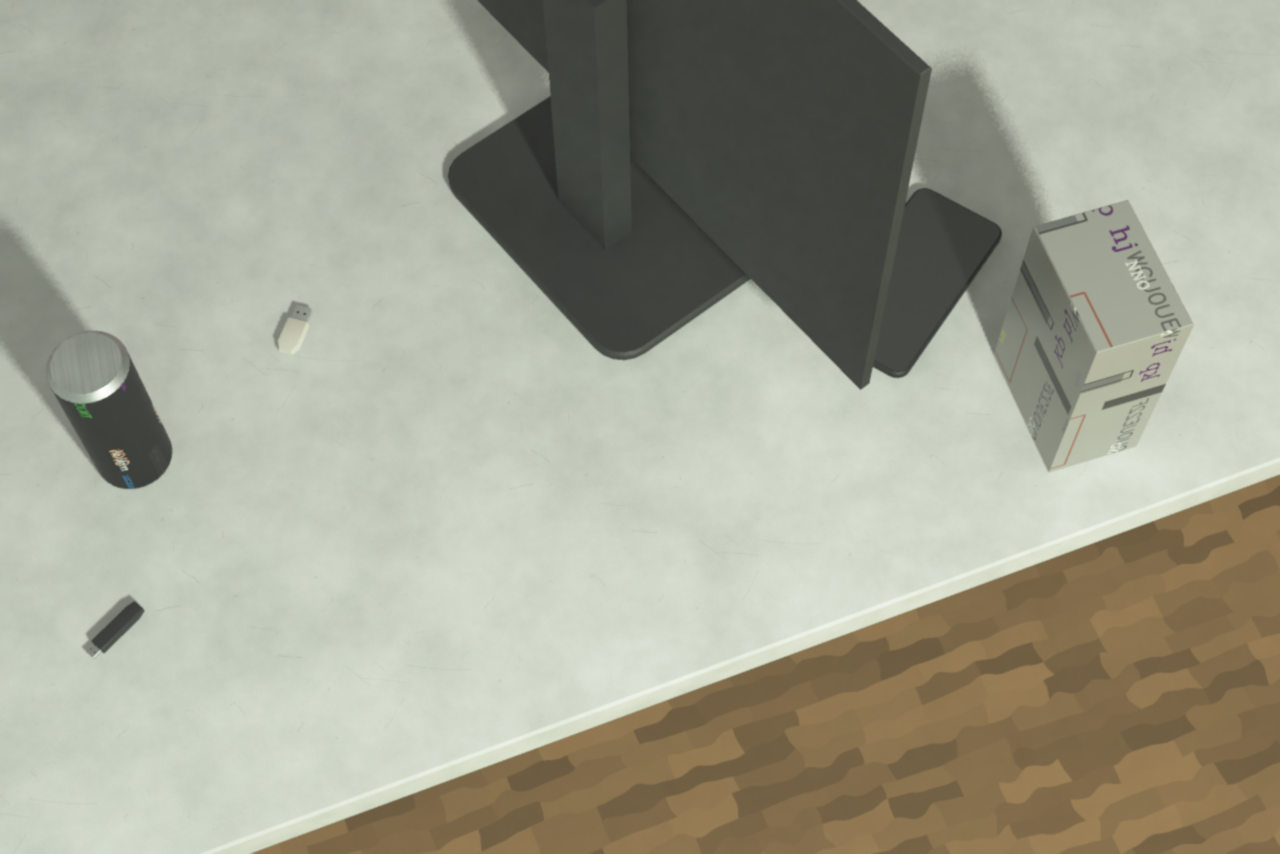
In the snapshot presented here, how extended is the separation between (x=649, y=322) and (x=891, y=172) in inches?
14.44

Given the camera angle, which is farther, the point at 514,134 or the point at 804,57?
the point at 514,134

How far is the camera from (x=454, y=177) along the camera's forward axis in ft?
4.774

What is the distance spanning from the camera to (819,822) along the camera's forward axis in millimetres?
2107

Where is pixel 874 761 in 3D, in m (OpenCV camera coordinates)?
(0.257, 0.367, 2.139)

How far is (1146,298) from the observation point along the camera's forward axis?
1.218 meters

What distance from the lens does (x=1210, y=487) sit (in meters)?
1.345

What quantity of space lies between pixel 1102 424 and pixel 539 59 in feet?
1.534

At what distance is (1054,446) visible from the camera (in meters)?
1.321

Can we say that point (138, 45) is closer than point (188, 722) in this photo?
No

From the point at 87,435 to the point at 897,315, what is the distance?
0.566 meters

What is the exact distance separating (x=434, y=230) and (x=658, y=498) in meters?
0.276

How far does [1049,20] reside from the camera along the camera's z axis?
153.2 cm

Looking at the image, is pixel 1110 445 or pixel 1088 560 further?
pixel 1088 560

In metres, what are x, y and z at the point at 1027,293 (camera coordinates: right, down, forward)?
(0.256, -0.088, 1.289)

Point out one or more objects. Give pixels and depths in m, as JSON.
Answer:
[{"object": "box", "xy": [1090, 335], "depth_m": 1.206}, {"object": "USB stick", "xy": [294, 330], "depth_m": 1.398}]

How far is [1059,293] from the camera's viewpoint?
123.3 cm

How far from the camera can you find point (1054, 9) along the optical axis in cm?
153.7
